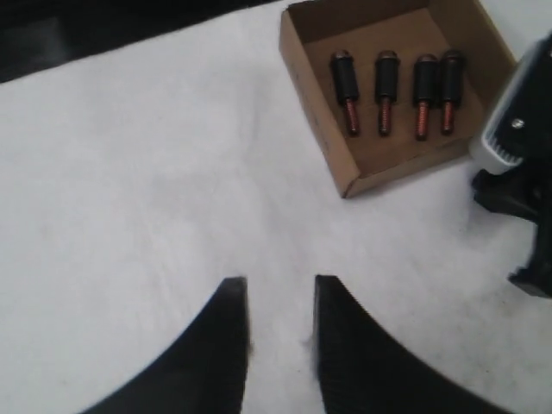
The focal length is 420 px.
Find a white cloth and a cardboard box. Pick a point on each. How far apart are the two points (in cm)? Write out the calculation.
White cloth: at (130, 191), depth ≈ 30.8 cm
Cardboard box: at (315, 113), depth ≈ 32.2 cm
Offset in the image plane ≈ 14.7 cm
Depth offset = 32.2 - 30.8 = 1.4 cm
Total distance = sqrt(offset in the image plane^2 + depth offset^2) = sqrt(14.7^2 + 1.4^2) = 14.8 cm
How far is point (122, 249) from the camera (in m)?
0.299
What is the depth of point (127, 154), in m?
0.312
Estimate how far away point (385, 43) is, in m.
0.374
